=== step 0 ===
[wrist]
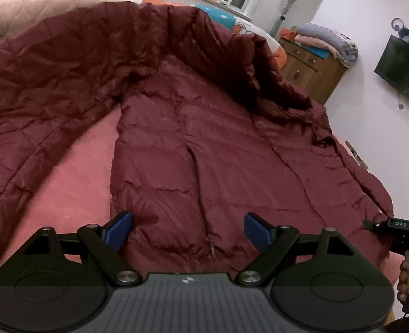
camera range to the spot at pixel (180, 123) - 267 mm
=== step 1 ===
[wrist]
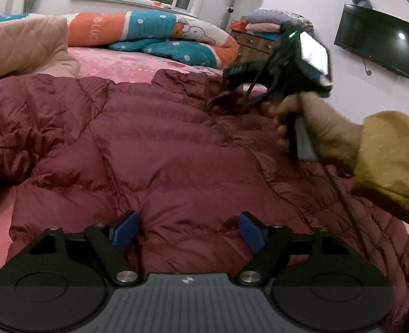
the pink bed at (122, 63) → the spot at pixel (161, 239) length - 532 mm
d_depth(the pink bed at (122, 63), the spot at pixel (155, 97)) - 188 mm
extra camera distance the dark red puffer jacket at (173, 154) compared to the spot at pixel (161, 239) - 71 mm
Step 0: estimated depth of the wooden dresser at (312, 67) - 1548 mm
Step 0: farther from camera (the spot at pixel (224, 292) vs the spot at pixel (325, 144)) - The spot at pixel (325, 144)
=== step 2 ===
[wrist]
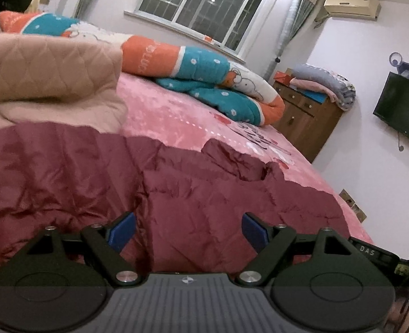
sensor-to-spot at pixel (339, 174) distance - 1451 mm
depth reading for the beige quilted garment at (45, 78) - 233 mm
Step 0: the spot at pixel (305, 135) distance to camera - 427 mm
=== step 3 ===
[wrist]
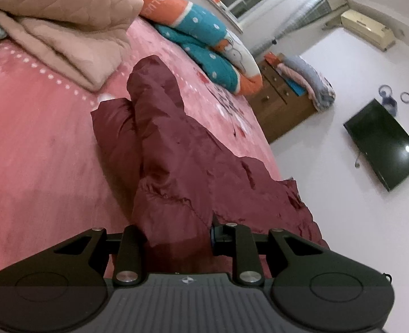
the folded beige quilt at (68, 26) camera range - 239 mm
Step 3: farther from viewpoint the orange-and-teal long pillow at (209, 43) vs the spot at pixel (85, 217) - The orange-and-teal long pillow at (209, 43)
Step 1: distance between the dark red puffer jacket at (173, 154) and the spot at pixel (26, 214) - 141 mm
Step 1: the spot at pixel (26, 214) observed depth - 97 mm
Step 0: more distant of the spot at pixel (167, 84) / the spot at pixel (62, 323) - The spot at pixel (167, 84)
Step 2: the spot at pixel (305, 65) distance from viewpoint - 1604 mm
